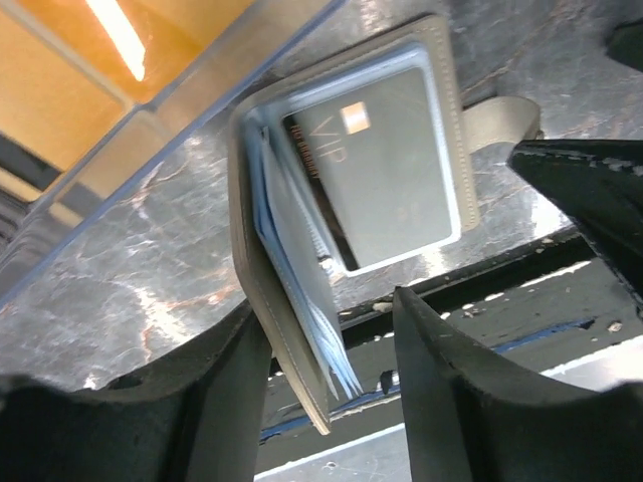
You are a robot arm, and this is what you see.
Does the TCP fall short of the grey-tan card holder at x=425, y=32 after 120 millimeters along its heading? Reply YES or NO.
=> NO
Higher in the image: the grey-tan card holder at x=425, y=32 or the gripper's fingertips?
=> The grey-tan card holder at x=425, y=32 is higher in the image.
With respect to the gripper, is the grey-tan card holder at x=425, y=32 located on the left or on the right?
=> Right, as far as I can tell.
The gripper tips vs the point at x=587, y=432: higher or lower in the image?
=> In the image, the gripper tips appear higher than the point at x=587, y=432.
